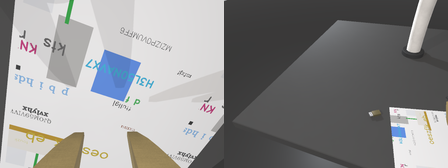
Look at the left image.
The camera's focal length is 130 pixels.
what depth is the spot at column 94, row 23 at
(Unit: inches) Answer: approx. 3.9 in
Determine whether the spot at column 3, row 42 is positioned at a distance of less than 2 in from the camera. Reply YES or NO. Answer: NO
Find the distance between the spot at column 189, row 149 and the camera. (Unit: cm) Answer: approx. 14.8 cm
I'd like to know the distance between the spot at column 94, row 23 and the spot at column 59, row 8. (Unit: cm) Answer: approx. 2.8 cm
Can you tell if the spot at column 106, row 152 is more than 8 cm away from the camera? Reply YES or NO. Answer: YES
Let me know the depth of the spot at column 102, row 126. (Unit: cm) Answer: approx. 13.3 cm
